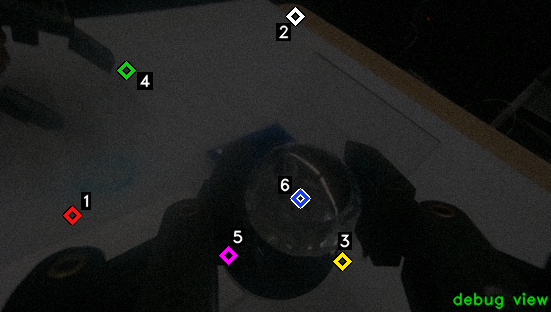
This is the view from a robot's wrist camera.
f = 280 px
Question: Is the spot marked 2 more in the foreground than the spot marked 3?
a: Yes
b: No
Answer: b

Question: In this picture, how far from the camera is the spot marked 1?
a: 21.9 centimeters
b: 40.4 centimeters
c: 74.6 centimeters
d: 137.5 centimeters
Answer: a

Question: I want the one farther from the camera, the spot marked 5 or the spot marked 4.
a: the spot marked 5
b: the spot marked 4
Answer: b

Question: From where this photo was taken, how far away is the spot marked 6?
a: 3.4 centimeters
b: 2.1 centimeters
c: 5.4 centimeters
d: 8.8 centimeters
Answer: d

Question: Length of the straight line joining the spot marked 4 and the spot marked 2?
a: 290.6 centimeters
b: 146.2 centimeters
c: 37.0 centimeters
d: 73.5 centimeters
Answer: c

